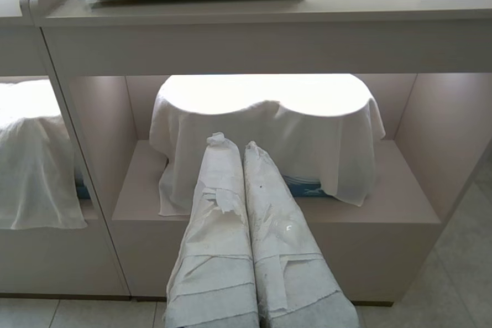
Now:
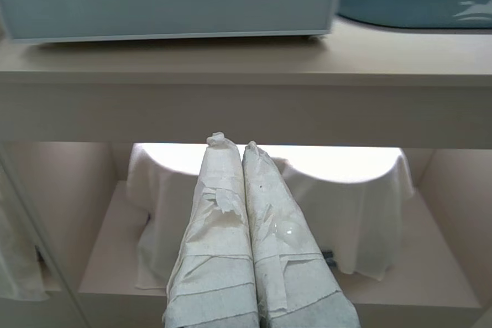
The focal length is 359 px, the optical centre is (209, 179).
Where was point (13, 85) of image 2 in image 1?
[80, 29]
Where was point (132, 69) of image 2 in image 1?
[167, 14]
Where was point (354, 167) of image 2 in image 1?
[333, 105]
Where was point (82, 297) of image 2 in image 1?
[114, 224]
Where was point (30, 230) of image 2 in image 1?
[78, 158]
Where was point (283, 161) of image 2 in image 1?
[277, 103]
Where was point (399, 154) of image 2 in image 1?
[370, 97]
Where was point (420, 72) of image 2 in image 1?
[367, 10]
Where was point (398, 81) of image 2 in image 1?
[353, 17]
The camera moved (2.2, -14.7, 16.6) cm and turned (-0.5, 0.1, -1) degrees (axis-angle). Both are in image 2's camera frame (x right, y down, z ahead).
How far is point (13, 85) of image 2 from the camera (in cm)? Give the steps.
In image 1: (80, 29)
Lens distortion: small
Without the rotation = (80, 29) rotated by (0.5, -0.1, 1) degrees = (81, 23)
Disparity in x = 81 - 13 = 68 px
Pixels from centre = 81 - 209 = -128 px
Depth = (focal length · move right - pixels from centre · move ahead) / disparity = (359 · 2.2 - (-128) · 16.6) / 68 = (789.8 - (-2124.8)) / 68 = 2914.6 / 68 = 42.9 cm
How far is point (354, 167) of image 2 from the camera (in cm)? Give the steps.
In image 1: (333, 105)
Lens distortion: small
Without the rotation = (333, 105) rotated by (0.5, -0.1, 1) degrees = (334, 104)
Disparity in y = 104 - 167 = -63 px
Pixels from centre = 104 - 179 = -75 px
Depth = (focal length · move down - pixels from centre · move ahead) / disparity = (359 · (-14.7) - (-75) · 16.6) / (-63) = (-5277.3 - (-1245)) / (-63) = -4032.3 / (-63) = 64.0 cm
